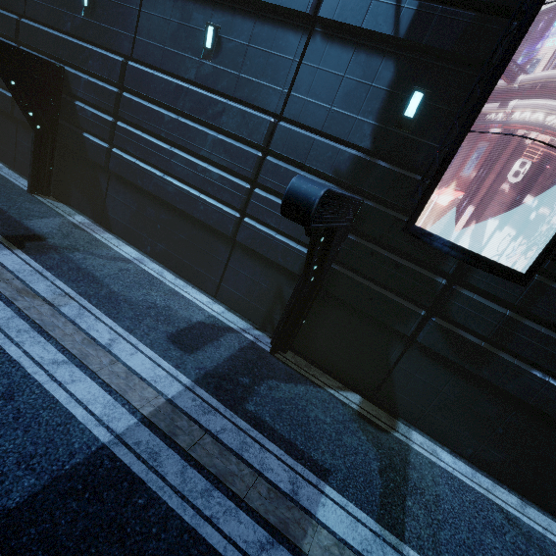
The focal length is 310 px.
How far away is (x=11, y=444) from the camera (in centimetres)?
443

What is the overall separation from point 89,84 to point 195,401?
38.7 ft

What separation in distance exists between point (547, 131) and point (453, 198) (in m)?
2.03

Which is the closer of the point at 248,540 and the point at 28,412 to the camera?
the point at 248,540

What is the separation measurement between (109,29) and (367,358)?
44.9 feet

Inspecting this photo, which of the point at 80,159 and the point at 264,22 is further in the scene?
the point at 80,159

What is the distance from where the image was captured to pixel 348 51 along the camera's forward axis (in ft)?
26.3

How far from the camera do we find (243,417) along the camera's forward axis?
6.65 meters

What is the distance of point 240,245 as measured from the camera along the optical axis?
33.3ft

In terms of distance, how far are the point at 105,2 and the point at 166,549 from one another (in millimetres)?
15128

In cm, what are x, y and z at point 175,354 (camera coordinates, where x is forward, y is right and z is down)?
(758, -254, 189)

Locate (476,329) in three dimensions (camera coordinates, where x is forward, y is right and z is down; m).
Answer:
(7.60, 4.74, 1.26)

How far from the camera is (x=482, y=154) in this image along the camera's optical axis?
23.7ft

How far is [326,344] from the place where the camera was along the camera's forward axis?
9465 mm

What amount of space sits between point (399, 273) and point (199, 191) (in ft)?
22.1

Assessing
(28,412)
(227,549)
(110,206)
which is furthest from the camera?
(110,206)

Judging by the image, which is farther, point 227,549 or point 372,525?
point 372,525

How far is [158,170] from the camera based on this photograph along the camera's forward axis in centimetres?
1101

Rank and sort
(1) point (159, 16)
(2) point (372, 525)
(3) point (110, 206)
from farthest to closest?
(3) point (110, 206) → (1) point (159, 16) → (2) point (372, 525)

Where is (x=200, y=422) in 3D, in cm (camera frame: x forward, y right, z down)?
(613, -156, 290)

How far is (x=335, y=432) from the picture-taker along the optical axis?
24.1 feet

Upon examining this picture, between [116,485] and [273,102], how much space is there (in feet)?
30.9

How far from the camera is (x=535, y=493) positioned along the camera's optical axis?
7791mm
